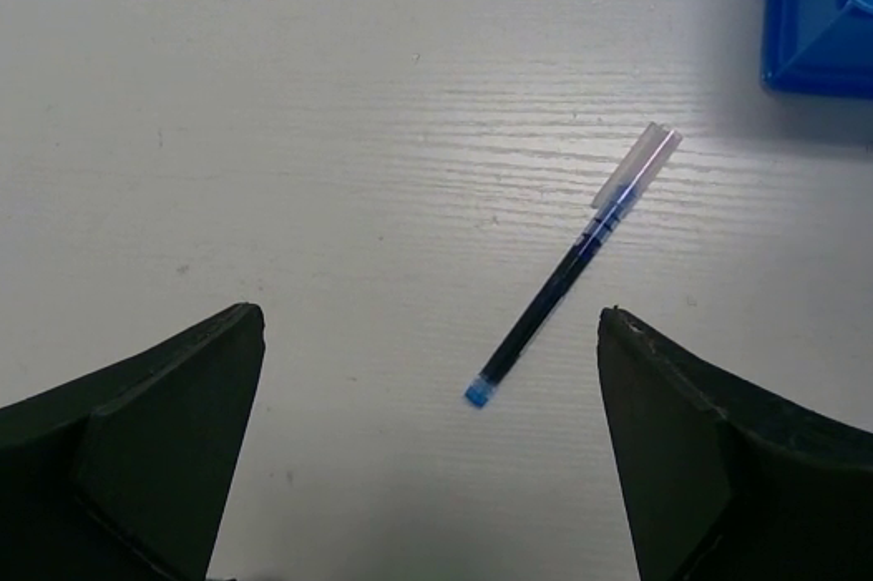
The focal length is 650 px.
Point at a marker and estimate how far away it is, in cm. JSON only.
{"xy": [656, 145], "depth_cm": 27.9}
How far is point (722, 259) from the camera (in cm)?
27.1
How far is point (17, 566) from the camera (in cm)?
6.8
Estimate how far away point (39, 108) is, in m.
0.315
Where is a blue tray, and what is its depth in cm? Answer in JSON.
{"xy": [848, 34], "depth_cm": 22.1}
